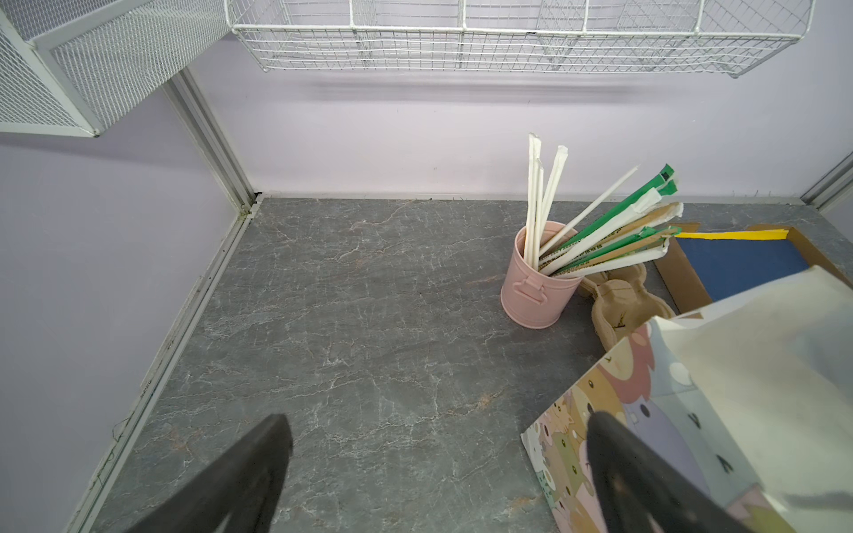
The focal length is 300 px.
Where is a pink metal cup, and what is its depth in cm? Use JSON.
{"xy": [534, 295], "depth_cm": 38.4}
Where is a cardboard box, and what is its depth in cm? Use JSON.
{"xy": [685, 287], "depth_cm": 44.1}
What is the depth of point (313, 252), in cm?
52.5
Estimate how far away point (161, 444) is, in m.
0.353
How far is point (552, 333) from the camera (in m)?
0.433
